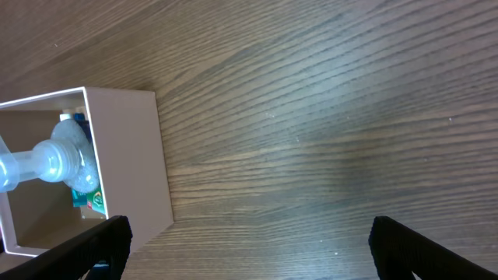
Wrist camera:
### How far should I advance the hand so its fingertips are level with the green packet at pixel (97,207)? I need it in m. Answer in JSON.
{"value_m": 0.211}

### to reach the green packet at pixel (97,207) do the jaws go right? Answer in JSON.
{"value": false}

